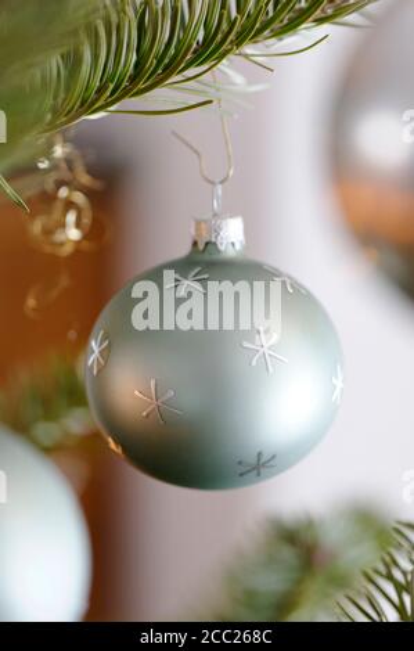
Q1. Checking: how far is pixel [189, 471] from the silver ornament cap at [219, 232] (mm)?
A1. 58

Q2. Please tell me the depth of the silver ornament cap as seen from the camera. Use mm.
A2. 362

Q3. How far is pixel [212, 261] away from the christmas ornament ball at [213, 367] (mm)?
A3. 28

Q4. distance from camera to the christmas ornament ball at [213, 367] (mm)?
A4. 338

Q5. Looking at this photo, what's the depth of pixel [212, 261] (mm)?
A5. 351

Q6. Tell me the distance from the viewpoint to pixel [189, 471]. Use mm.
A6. 345

